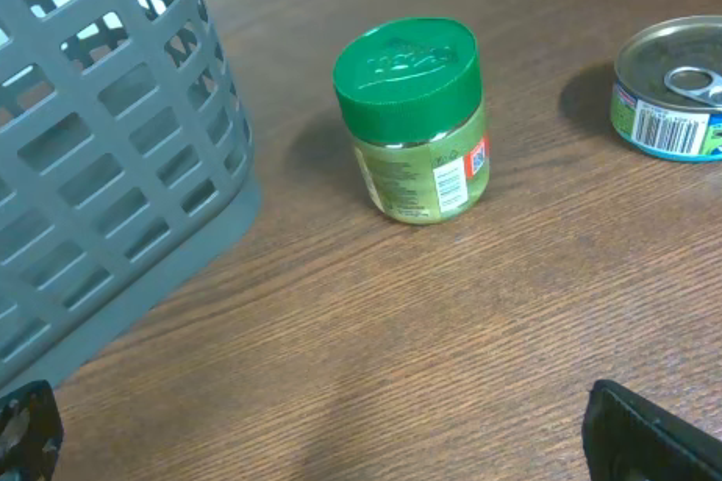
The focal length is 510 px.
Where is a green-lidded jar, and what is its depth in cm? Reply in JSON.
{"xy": [408, 77], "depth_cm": 22.1}
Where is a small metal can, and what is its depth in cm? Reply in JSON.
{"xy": [710, 69], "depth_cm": 24.1}
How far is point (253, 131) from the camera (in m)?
0.373
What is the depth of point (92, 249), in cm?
25.1
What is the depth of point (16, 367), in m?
0.248
